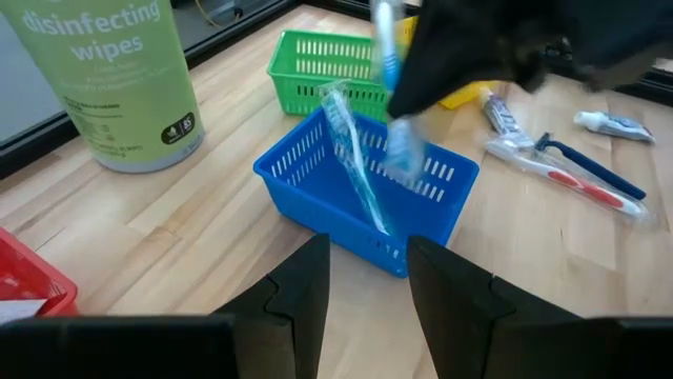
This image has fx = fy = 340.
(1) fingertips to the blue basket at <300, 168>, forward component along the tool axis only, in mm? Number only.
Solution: 208
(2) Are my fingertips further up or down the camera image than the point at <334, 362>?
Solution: up
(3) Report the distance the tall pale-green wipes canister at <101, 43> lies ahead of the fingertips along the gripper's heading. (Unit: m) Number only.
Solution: 0.156
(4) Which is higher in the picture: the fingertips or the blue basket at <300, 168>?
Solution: the blue basket at <300, 168>
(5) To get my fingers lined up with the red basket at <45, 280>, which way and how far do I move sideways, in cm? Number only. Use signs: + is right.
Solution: -19.0
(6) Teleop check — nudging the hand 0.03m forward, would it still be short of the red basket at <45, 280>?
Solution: yes
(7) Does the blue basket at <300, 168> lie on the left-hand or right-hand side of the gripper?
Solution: left
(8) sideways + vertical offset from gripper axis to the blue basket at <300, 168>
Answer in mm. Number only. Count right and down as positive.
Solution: [-47, 32]
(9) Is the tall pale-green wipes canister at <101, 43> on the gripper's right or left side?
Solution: left
